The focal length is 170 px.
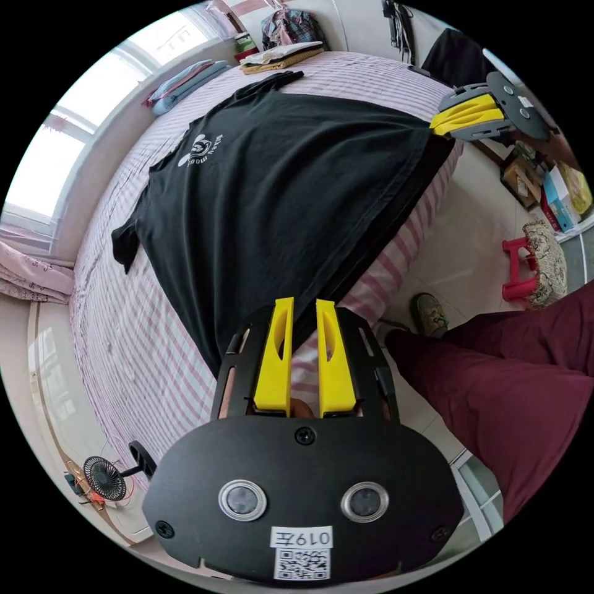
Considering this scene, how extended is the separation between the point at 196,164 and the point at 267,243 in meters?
0.363

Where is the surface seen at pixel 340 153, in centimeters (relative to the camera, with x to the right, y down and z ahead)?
(6.4, -24.1, 21.9)

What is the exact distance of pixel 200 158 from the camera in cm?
32.7

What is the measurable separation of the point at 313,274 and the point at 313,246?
0.125ft

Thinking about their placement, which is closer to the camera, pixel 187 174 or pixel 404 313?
pixel 187 174

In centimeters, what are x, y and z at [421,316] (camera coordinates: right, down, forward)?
(55.7, 6.8, 69.0)

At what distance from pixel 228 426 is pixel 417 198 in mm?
340

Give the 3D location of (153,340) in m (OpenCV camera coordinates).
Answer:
(-0.364, 0.095, 0.335)

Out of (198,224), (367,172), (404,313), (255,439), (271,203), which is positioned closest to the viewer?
(255,439)

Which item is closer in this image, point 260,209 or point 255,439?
point 255,439

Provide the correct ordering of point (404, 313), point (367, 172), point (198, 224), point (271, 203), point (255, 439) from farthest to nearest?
point (404, 313) > point (198, 224) > point (271, 203) > point (367, 172) > point (255, 439)

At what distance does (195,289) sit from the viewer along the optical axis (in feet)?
0.921

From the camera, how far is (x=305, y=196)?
9.28 inches

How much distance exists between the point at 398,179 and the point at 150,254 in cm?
54.9

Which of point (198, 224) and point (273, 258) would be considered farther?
point (198, 224)

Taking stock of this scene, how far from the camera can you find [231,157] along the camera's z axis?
293 mm

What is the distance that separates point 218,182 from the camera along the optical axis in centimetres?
29.5

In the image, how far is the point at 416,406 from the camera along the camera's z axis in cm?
71.4

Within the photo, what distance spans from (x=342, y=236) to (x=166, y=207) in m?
0.458

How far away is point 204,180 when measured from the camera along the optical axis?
0.308 metres

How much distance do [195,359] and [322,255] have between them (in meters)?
0.296

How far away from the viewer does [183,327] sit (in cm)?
30.9

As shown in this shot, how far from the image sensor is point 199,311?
0.274 m
